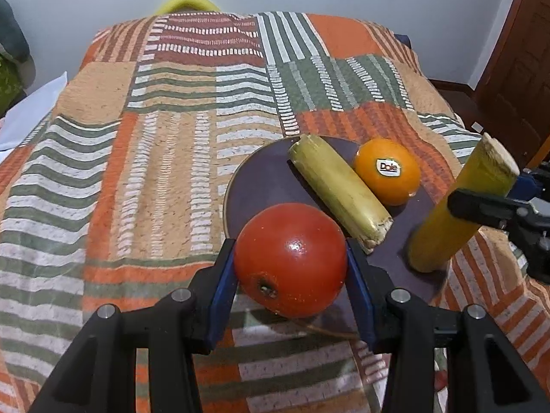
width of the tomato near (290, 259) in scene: 5 cm
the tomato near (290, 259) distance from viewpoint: 9 cm
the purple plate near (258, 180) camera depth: 22 cm
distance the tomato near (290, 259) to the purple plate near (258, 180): 13 cm
